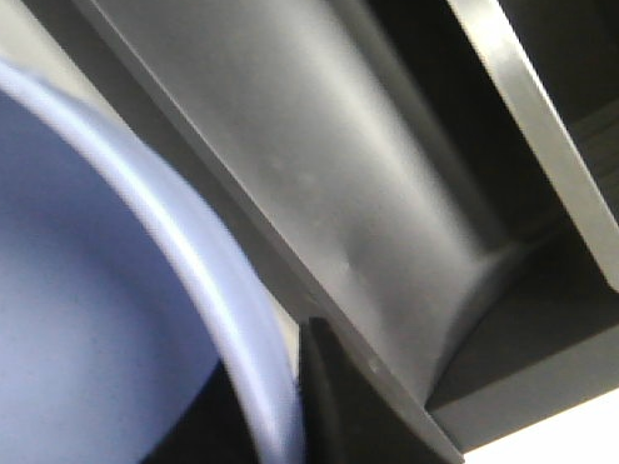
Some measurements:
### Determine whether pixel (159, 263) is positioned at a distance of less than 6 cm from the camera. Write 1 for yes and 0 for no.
0

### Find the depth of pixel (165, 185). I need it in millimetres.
approx. 113 mm

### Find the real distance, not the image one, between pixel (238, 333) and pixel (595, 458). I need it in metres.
approx. 0.435 m

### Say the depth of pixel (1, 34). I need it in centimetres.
approx. 29.1 cm

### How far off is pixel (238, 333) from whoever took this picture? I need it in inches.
approx. 3.6 in

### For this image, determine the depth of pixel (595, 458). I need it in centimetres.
approx. 44.6 cm

